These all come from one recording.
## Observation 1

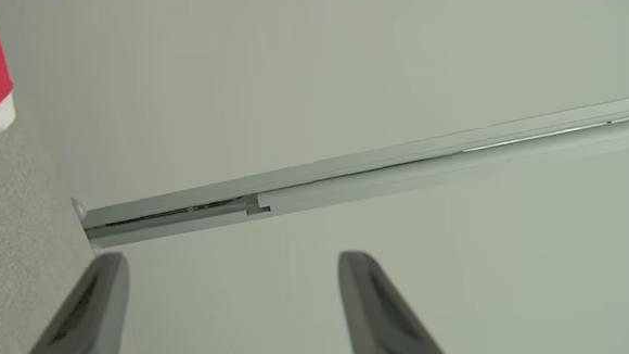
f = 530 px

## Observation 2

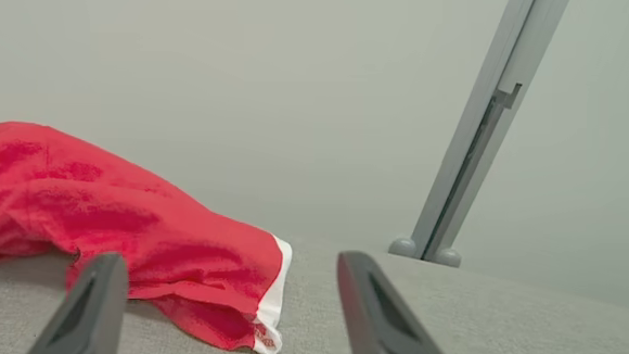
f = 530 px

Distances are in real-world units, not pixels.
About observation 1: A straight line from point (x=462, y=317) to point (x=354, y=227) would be 262mm long.
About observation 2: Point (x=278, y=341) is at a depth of 315mm.
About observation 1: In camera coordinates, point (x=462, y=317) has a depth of 902mm.
